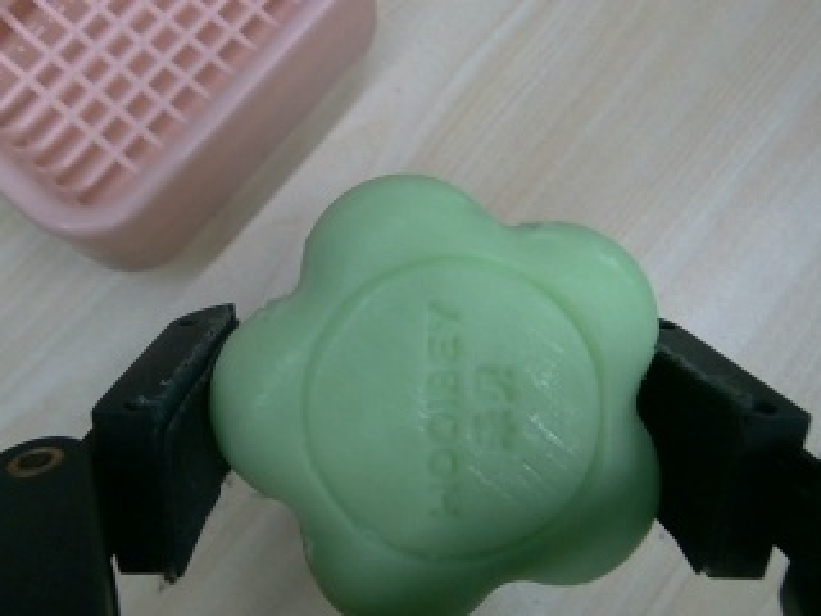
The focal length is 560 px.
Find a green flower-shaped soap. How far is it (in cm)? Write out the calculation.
Position in the image: (424, 391)
Edge pixels: (213, 399), (634, 393)
Span in pixels = √((634 - 213)² + (399 - 393)²) = 421 px
Real span ≈ 5.7 cm
Distance from the camera = focal length · real span / span in pixels = 560 · 5.7 / 421 = 7.6 cm
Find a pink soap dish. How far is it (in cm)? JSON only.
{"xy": [114, 106], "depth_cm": 16.0}
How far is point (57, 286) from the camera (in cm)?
16.7
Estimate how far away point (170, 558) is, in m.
0.069
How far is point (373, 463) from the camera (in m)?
0.071
